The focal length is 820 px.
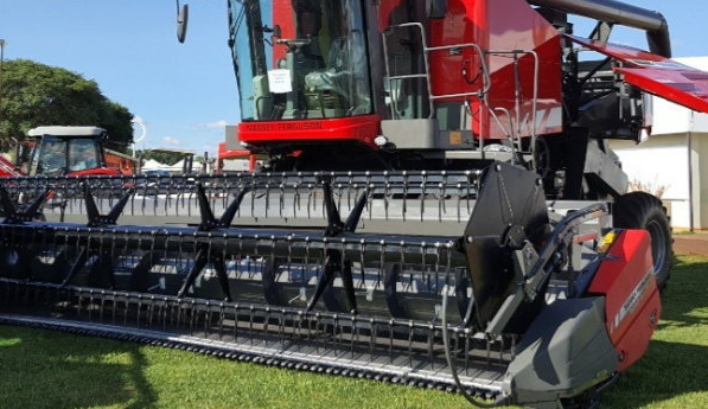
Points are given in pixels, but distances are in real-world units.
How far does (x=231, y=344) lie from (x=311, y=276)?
63cm

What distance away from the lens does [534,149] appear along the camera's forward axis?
20.3 feet

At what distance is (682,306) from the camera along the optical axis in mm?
7760

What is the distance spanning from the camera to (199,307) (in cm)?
495

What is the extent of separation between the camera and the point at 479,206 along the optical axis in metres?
3.78

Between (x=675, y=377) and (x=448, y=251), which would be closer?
(x=448, y=251)

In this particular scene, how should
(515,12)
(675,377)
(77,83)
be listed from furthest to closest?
(77,83)
(515,12)
(675,377)

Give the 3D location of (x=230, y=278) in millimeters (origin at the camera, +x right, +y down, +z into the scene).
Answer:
(-821, 488, 5424)

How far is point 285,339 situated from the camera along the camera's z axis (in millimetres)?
4846

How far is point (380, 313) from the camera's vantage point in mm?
4676

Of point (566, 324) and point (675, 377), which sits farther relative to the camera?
point (675, 377)

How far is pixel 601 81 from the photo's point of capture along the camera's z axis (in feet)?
28.1

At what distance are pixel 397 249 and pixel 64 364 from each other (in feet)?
7.16

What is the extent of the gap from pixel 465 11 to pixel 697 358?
3.03m

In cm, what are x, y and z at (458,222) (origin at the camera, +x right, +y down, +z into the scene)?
(54, 9, 422)

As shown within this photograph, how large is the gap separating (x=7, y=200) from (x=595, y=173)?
5.47 meters

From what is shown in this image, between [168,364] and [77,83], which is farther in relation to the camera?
[77,83]

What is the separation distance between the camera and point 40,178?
5830mm

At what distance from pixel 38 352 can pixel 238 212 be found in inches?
60.5

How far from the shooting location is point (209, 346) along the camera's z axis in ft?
16.0

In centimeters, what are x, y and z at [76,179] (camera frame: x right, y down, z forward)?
(-194, -17, 567)

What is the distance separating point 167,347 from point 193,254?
1.99ft

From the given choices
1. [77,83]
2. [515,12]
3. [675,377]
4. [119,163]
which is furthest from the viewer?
[77,83]
